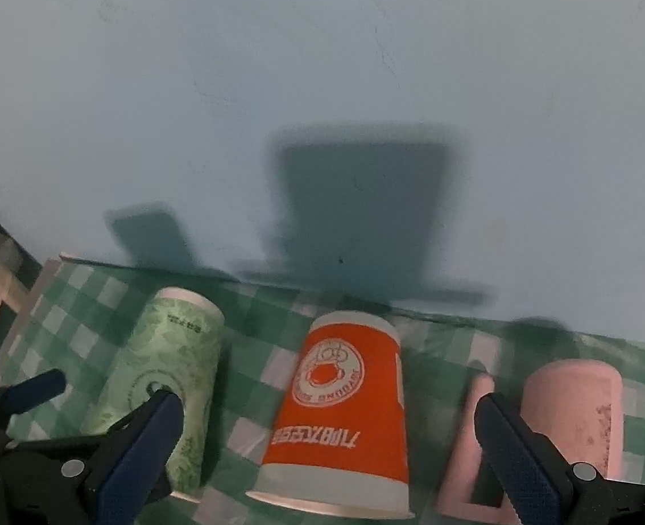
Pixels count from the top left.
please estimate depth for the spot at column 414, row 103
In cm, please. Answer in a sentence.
Its depth is about 13.3 centimetres.
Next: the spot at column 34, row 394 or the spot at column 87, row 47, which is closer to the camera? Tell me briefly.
The spot at column 87, row 47, I think.
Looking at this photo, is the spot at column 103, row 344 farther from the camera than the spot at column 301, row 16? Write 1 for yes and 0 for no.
1
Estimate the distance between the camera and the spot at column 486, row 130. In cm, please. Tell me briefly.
13.1 centimetres from the camera.
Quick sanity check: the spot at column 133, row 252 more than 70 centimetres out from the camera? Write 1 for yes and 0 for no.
0
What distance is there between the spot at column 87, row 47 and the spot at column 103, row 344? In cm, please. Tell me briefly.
Approximately 25.5 centimetres.
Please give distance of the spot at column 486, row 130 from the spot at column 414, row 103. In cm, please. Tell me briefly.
Around 3.2 centimetres.
